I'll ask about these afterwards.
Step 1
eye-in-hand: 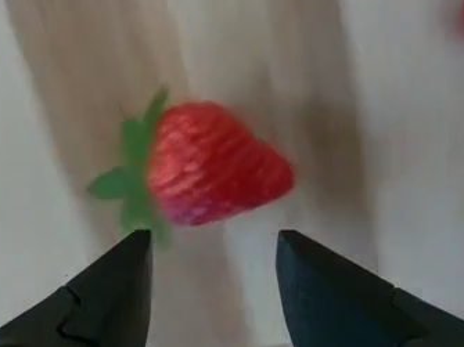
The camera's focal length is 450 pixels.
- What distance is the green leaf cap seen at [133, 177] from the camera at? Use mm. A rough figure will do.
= 130
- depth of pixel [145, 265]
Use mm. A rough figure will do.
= 86
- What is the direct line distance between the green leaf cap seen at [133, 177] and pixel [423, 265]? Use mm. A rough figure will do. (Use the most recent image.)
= 91
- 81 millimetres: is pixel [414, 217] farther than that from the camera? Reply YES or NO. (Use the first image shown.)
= YES
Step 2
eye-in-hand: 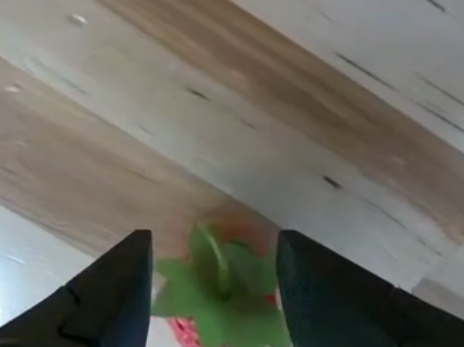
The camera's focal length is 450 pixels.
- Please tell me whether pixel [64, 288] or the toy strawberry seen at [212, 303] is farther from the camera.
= toy strawberry seen at [212, 303]
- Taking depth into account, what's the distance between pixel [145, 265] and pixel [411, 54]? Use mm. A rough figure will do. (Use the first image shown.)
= 90
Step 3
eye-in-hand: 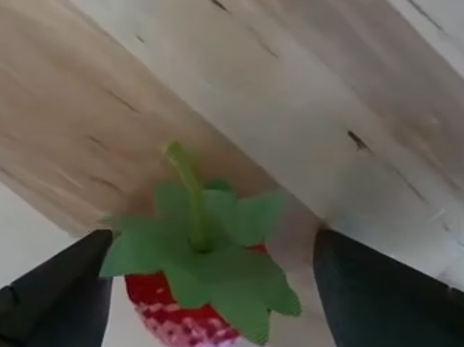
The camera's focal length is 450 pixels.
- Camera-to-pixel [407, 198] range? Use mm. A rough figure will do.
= 110
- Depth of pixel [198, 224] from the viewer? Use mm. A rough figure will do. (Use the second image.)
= 133
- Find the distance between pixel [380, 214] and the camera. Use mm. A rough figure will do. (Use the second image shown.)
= 130
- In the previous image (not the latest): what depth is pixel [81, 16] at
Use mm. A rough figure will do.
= 111
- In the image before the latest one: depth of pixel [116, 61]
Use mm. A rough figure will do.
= 115
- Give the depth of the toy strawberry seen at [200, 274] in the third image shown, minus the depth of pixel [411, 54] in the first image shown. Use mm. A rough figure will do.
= -38
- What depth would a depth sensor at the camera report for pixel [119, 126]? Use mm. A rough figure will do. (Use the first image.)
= 126
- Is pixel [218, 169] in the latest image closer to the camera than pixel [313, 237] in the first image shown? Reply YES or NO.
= YES
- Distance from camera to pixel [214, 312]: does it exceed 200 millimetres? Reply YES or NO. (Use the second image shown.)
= NO
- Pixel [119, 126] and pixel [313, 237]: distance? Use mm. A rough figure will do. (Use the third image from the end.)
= 66
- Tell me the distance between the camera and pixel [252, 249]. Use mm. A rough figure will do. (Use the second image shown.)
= 135
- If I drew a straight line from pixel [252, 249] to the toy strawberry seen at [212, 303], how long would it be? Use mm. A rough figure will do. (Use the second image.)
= 20
